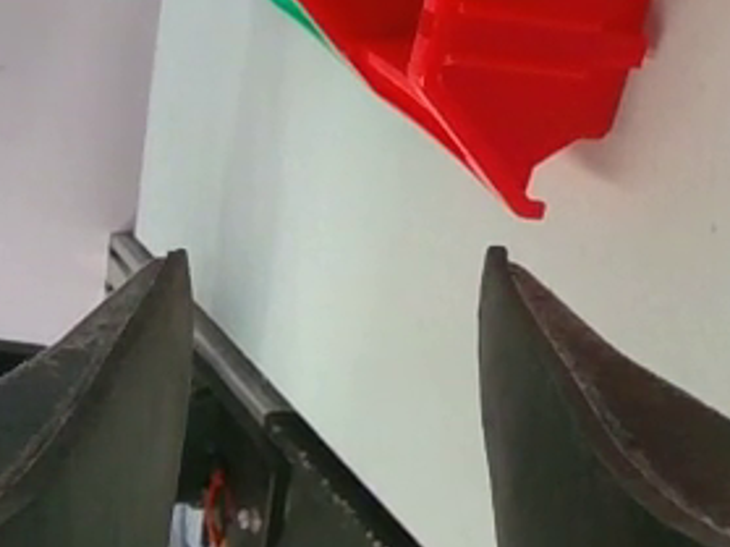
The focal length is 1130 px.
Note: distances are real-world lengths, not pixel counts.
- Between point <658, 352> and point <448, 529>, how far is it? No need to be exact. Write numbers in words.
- one hundred forty-two millimetres
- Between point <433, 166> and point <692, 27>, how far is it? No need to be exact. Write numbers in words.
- one hundred fifty-six millimetres
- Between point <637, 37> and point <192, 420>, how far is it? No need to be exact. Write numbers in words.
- three hundred eighty-nine millimetres
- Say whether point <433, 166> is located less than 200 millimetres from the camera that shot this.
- no
